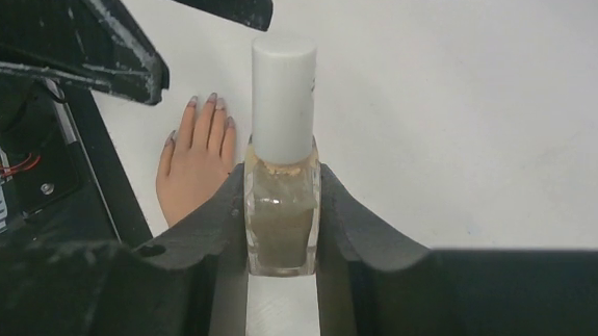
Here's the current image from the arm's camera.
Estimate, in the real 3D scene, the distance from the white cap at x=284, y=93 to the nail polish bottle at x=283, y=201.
3 cm.
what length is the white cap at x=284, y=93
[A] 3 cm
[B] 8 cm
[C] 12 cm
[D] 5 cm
A
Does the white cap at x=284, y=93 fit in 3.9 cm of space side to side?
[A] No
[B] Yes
B
